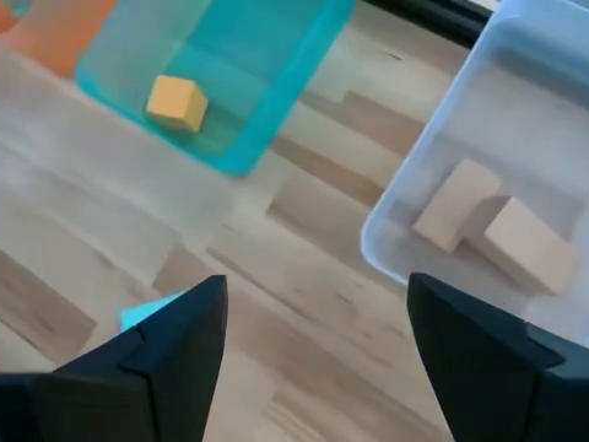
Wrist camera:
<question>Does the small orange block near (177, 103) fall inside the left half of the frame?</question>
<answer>yes</answer>
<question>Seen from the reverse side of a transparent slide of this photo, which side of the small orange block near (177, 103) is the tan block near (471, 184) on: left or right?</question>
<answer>left</answer>
